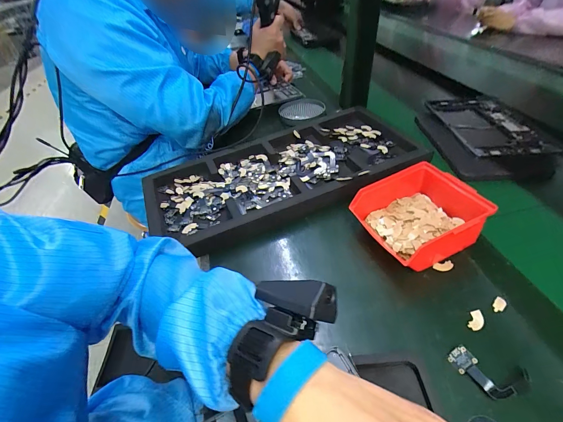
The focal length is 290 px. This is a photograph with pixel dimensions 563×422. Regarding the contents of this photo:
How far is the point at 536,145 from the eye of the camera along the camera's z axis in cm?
51.6

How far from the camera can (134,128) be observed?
62.2 cm

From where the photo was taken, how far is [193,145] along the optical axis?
647 millimetres

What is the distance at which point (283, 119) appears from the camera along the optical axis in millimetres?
701

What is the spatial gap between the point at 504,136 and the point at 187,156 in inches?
25.68

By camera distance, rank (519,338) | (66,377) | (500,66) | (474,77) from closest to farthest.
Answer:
(66,377), (519,338), (500,66), (474,77)

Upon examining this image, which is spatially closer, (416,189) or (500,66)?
(416,189)

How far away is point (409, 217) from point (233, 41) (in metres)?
1.42

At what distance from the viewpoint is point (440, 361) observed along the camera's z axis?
29.4 centimetres

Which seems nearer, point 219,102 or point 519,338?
point 519,338

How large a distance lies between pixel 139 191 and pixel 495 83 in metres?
1.31

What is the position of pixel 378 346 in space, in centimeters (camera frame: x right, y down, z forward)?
(10.5, 14.6, 31.2)

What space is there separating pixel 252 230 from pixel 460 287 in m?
0.28

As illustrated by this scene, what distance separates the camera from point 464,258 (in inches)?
14.58

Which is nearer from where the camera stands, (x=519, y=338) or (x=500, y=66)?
(x=519, y=338)

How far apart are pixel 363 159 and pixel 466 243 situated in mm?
225

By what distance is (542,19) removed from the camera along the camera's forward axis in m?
0.94

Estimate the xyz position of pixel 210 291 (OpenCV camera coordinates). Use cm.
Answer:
(-6.0, 6.8, 24.2)

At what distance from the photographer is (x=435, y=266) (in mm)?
369

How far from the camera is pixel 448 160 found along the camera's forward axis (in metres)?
0.50

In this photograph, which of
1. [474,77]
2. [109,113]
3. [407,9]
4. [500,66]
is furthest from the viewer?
[407,9]

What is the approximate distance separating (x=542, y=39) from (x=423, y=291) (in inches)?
48.40

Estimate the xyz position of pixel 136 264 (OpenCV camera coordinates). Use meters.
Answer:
(-0.142, 0.052, 0.283)
